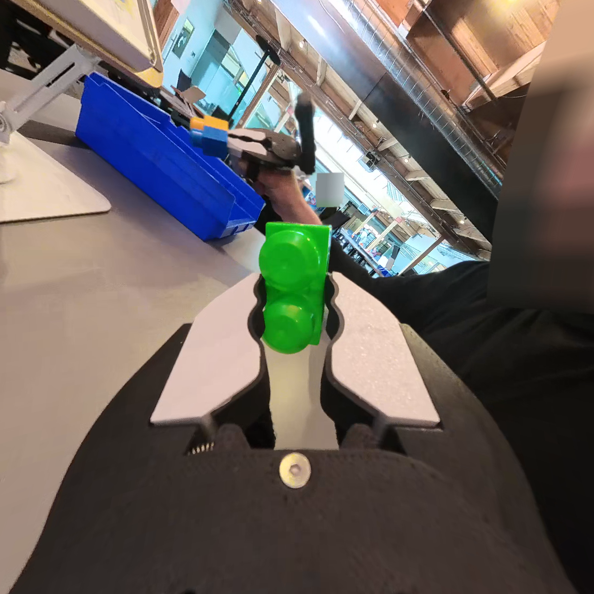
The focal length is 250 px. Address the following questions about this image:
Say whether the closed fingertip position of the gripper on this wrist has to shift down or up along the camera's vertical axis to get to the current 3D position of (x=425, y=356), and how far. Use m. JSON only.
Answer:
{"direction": "down", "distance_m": 0.029}

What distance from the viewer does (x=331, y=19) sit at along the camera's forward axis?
10.476ft

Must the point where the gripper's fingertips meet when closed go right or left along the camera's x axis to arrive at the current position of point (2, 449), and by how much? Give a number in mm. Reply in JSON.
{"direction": "left", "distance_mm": 145}

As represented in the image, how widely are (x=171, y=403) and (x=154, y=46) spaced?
1.409ft

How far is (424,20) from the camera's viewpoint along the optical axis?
114.04 inches

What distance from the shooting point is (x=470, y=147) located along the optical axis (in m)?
3.32

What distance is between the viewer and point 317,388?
0.35 m

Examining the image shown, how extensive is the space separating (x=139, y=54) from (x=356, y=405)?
36.5cm

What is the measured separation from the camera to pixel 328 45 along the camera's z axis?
338.7cm

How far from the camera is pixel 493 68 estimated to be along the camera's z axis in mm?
3000

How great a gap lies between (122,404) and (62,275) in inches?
8.64

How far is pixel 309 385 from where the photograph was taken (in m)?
0.34

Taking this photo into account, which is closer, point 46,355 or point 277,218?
point 46,355

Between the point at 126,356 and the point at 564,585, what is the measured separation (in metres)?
0.24

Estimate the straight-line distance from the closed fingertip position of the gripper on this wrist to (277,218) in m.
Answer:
1.54

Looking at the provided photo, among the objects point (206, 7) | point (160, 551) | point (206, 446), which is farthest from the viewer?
point (206, 7)

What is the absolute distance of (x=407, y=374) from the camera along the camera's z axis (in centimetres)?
7.3

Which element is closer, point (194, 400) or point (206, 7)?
point (194, 400)

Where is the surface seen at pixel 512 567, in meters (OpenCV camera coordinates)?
(0.033, 0.041, 0.038)

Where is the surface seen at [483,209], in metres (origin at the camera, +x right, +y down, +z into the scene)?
(2.924, -1.378, 3.915)

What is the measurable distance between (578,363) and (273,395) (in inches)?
12.01

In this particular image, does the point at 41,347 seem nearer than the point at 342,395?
No

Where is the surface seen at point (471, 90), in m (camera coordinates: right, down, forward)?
(2.269, -2.682, 3.232)

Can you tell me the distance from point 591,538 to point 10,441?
14.19 inches

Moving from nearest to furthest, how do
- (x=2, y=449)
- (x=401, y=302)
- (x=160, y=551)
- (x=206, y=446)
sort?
1. (x=160, y=551)
2. (x=206, y=446)
3. (x=2, y=449)
4. (x=401, y=302)

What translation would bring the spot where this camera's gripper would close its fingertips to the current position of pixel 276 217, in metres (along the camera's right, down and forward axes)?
(-0.135, -0.509, 1.496)

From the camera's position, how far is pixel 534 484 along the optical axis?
7.77 inches
